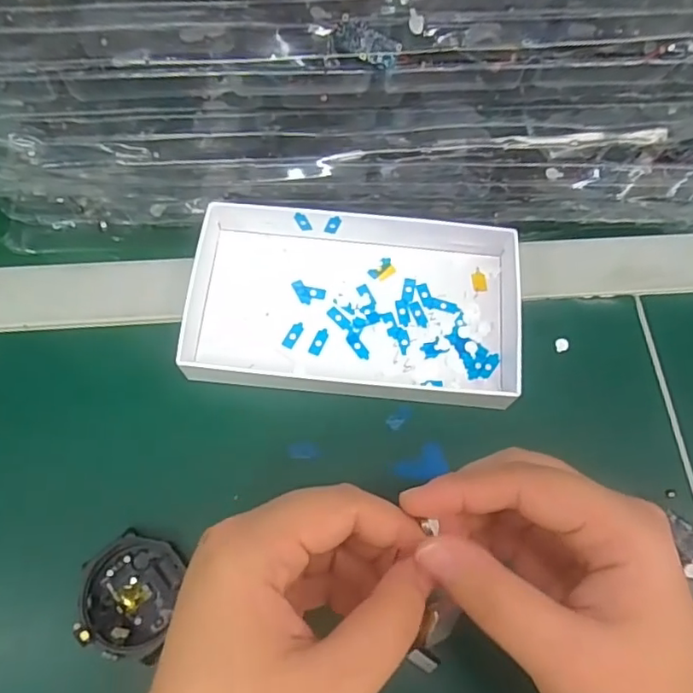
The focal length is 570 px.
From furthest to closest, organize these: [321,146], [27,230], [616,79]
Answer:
[27,230]
[321,146]
[616,79]

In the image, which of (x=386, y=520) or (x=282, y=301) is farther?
(x=282, y=301)

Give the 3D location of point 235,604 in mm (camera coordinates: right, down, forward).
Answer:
(-32, 74, 165)

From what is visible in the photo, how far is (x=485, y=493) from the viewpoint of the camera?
19.2 cm

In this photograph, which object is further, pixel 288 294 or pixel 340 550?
pixel 288 294

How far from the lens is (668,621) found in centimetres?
17.4

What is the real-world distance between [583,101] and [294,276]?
0.18 meters

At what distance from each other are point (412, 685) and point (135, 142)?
1.071 feet

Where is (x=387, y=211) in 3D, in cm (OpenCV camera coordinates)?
(2.5, -8.2, 34.9)

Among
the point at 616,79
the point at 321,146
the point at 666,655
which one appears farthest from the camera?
the point at 321,146

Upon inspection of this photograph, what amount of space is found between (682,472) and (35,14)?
36.7 cm

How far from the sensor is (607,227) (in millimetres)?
370

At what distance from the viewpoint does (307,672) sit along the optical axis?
0.16 m

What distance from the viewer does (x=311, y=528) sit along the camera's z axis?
182mm

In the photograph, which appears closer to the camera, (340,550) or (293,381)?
(340,550)

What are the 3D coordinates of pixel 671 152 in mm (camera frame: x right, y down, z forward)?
(186, -111, 329)

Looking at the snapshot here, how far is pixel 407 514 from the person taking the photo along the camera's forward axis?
0.648ft

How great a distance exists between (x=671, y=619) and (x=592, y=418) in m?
0.15

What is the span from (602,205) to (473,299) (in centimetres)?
10.2

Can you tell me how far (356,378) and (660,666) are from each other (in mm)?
186

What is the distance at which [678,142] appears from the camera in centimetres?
32.5

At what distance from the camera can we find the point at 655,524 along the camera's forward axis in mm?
181

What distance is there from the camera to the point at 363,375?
31.4 centimetres
